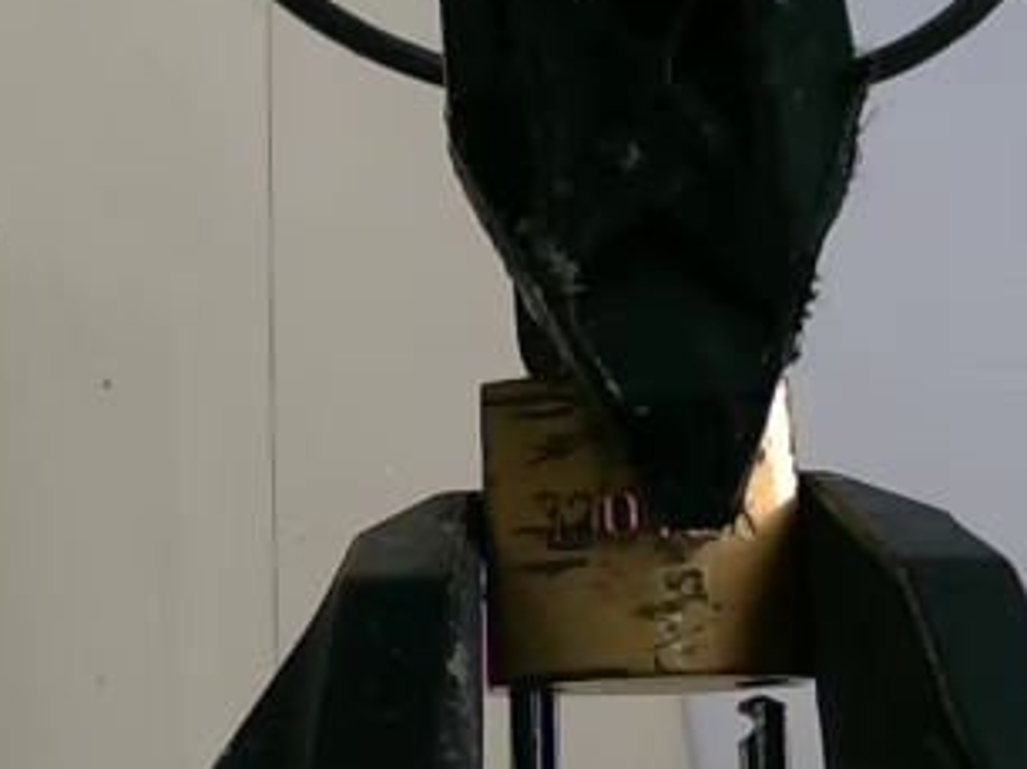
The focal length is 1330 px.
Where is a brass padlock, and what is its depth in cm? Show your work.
Pixel: (605, 599)
Edges: (491, 535), (790, 535)
Span in pixels = 790 - 491 = 299 px
Actual span ≈ 2.1 cm
Depth = focal length × actual span / span in pixels = 1330 × 2.1 / 299 = 9.3 cm
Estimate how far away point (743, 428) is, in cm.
9.4
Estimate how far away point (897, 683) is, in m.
0.075
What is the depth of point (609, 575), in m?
0.093
